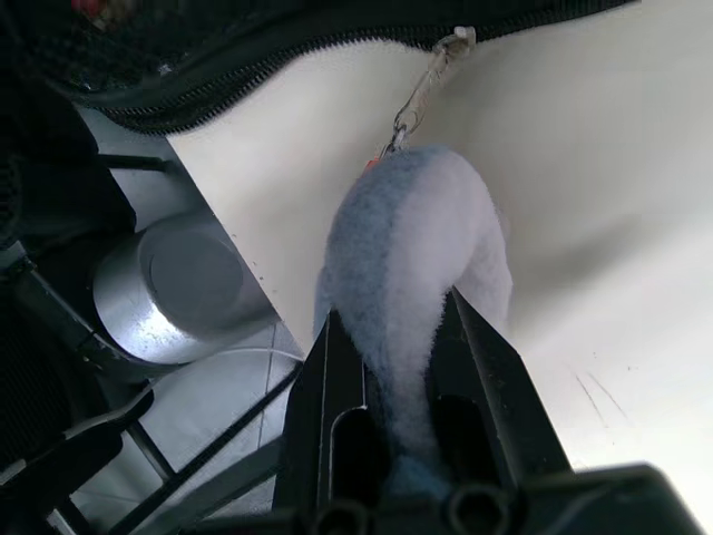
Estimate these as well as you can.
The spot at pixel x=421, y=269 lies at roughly 7.0 centimetres from the camera.
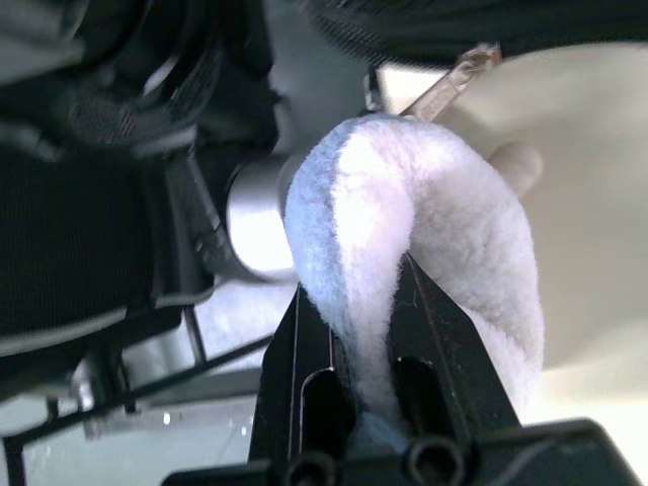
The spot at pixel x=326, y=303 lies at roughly 6.6 centimetres from the camera.
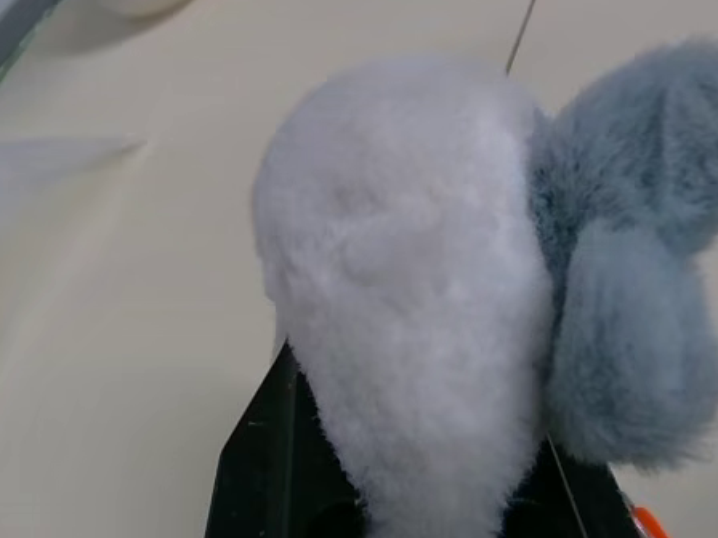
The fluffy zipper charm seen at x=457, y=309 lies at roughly 6.0 centimetres from the camera.
